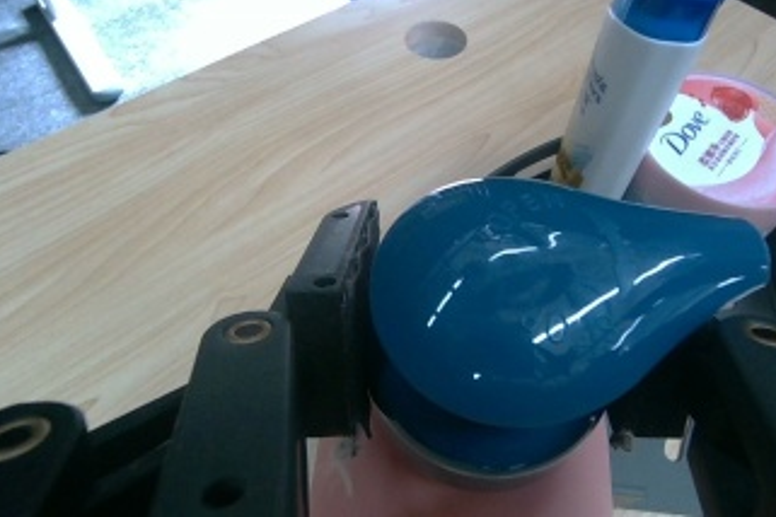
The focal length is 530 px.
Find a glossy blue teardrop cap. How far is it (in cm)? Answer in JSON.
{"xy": [557, 288], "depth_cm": 7.3}
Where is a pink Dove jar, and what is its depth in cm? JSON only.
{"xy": [738, 148], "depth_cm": 26.3}
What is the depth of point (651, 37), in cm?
18.7
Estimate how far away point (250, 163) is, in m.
0.34
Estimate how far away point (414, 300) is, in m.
0.07
